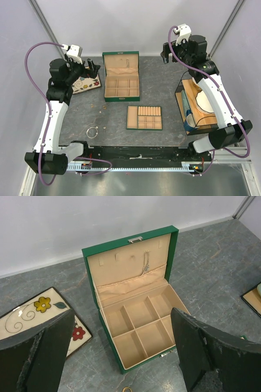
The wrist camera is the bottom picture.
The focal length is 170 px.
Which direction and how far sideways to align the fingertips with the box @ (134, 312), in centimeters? It's 3.5 cm to the right.
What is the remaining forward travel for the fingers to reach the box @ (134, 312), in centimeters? 20.2 cm in the pointing direction.
